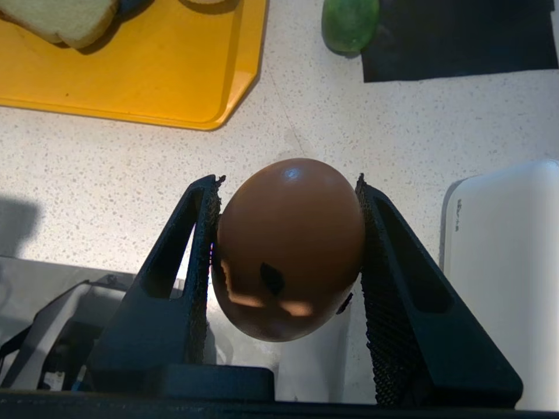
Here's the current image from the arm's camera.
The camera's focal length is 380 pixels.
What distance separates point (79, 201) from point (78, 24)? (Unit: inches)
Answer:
approx. 7.5 in
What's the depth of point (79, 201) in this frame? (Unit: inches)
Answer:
approx. 15.6 in
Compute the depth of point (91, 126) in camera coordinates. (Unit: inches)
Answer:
approx. 16.0 in
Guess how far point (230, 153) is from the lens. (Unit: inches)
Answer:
approx. 16.5 in
